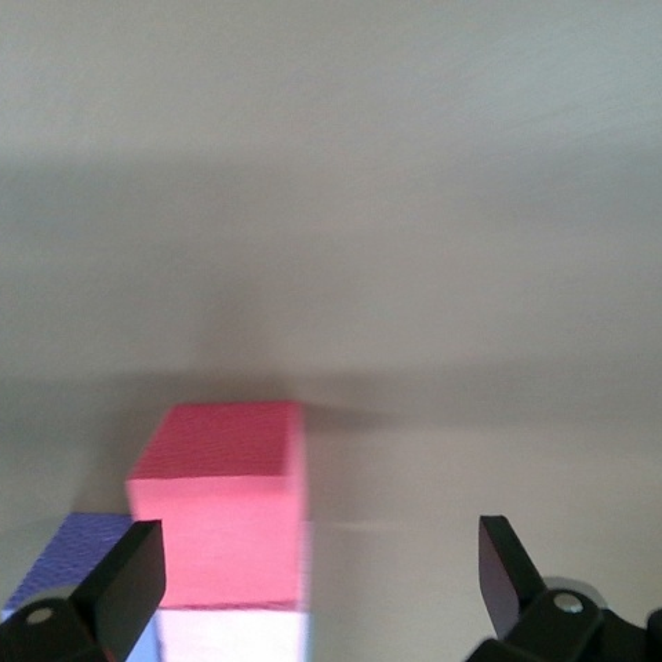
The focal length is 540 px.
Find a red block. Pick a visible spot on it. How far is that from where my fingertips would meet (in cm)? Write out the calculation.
Where the fingertips would meet: pixel (322, 527), depth ≈ 16.4 cm
Red block: pixel (218, 475), depth ≈ 19.7 cm
Ahead = object depth - fingertip depth = 19.7 - 16.4 = 3.3 cm
Right of the fingertips ≈ -4.1 cm
Down from the fingertips ≈ -0.7 cm
Total distance = √(ahead² + right² + down²) = √(3.3² + (-4.1)² + (-0.7)²) = 5.3 cm
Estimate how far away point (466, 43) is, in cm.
20.7
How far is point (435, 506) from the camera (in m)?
0.28
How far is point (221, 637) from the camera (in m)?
0.22
